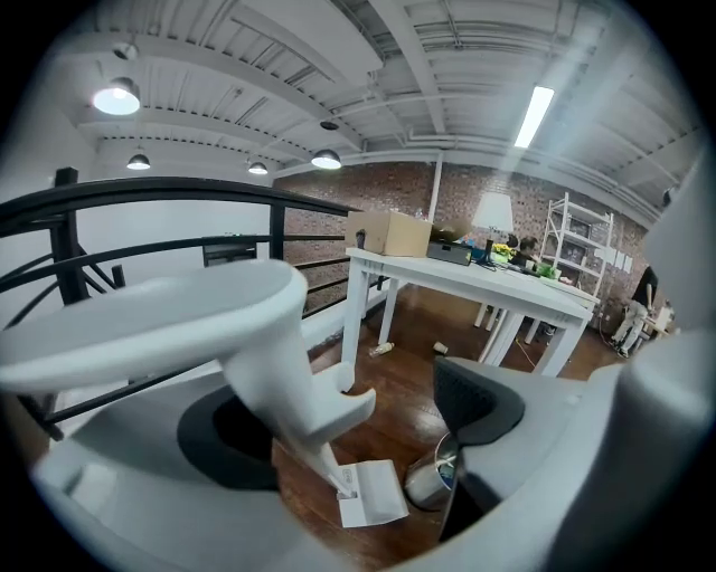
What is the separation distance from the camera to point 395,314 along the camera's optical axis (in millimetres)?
1802

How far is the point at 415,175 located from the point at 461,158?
3.188 feet

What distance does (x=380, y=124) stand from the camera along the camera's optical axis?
2.624 metres

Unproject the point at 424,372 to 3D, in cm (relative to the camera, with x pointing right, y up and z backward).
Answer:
(44.9, -63.5, -102.6)

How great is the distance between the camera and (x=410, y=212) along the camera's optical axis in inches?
128.95

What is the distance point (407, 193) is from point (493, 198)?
292.7cm

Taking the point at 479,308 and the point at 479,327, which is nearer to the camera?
the point at 479,327

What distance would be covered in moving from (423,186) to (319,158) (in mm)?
2044

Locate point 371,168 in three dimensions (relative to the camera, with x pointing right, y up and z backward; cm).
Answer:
(30.2, 259.3, -347.0)

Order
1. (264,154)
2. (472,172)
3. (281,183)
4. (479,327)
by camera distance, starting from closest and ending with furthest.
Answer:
(479,327), (472,172), (264,154), (281,183)

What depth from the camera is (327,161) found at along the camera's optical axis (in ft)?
8.255

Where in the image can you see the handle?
(280, 368)

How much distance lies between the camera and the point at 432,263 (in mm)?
549

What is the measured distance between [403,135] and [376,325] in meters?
3.438

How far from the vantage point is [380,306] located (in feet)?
6.425

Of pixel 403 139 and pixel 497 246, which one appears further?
pixel 403 139

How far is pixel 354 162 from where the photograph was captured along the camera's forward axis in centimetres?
363.9

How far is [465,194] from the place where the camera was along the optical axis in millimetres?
2640
